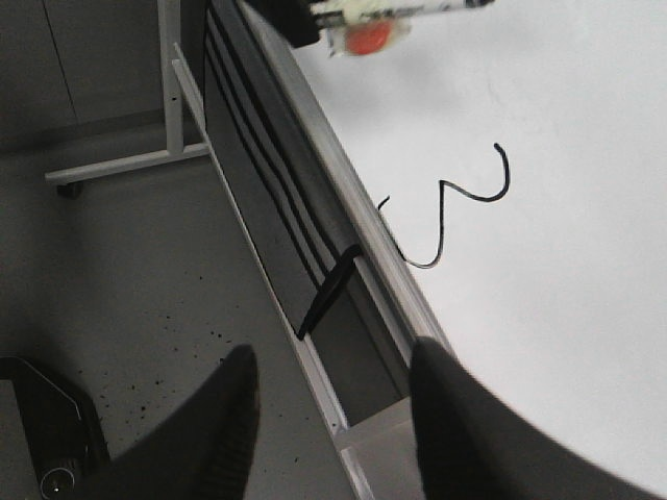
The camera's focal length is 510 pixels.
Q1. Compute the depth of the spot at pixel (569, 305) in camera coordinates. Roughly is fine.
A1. about 29 cm

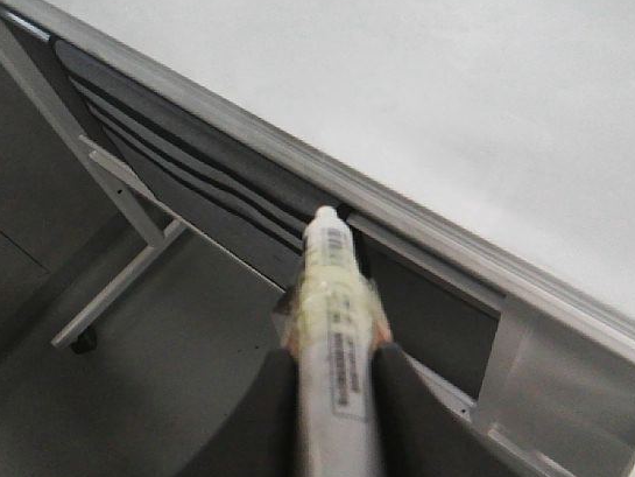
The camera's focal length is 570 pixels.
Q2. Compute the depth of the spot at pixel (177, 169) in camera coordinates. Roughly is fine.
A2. about 61 cm

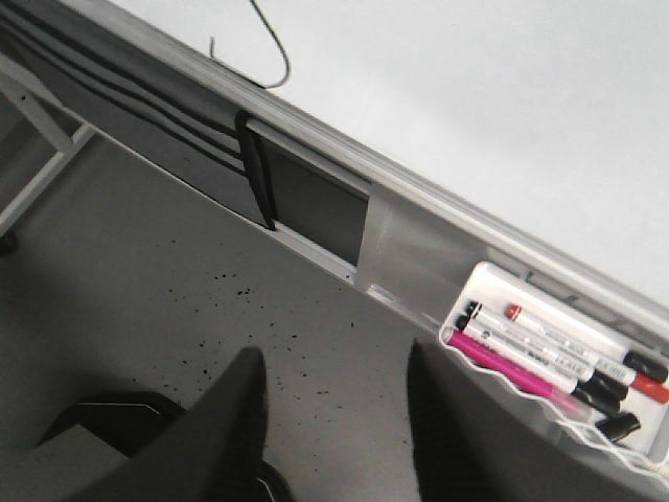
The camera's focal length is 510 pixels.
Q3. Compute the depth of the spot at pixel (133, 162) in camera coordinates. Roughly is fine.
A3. about 122 cm

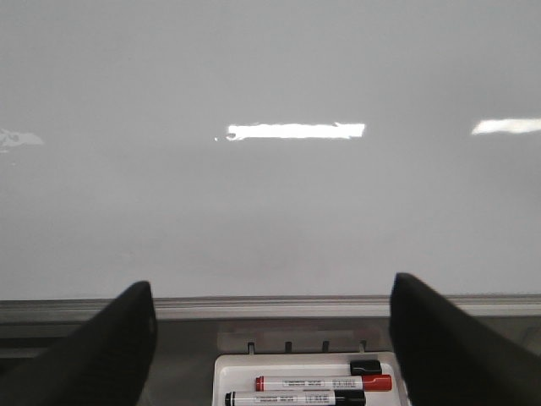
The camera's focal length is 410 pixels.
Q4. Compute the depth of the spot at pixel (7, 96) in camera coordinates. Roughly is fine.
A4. about 32 cm

